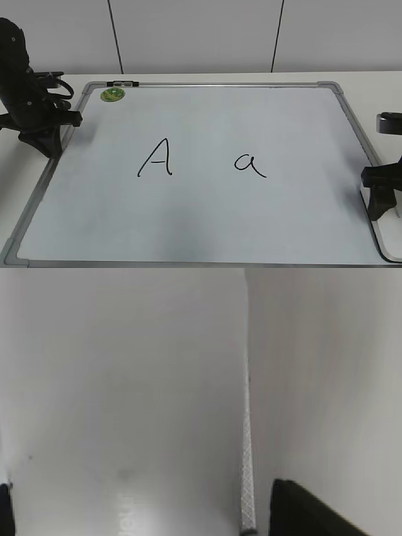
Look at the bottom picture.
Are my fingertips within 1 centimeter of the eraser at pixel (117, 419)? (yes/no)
no
